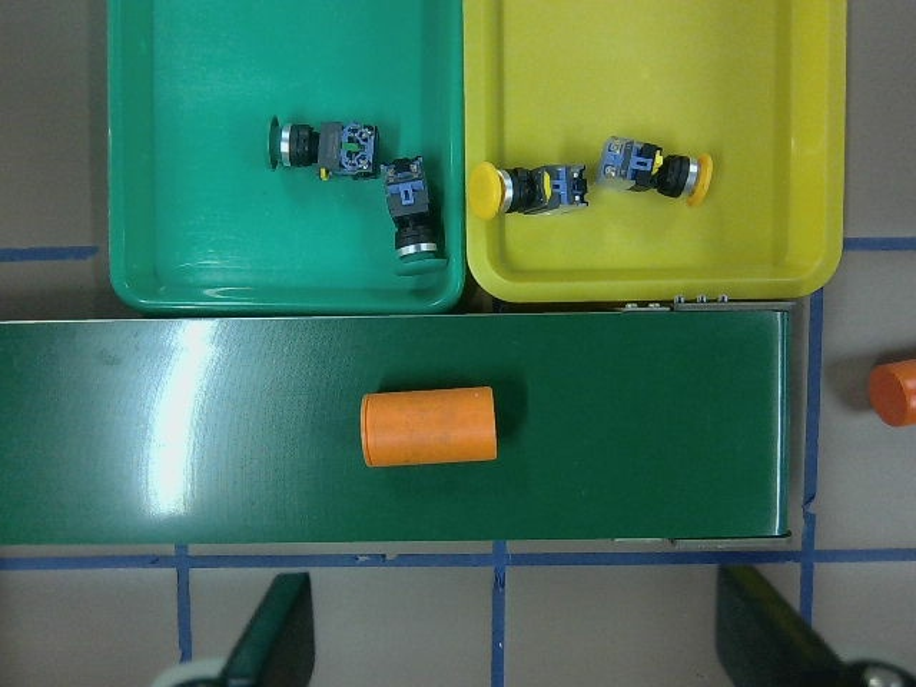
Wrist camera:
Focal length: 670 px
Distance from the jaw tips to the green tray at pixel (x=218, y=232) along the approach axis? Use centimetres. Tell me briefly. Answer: The green tray at pixel (x=218, y=232): 34.7 cm.
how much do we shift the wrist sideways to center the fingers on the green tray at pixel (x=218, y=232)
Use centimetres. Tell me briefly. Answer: Maybe 19.3 cm to the left.
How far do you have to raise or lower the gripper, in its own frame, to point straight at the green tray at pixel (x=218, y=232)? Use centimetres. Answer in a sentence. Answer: Shift 10.3 cm up.
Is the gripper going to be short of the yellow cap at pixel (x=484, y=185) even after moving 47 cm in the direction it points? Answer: No
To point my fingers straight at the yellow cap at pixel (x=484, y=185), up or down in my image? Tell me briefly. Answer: Up, in the image.
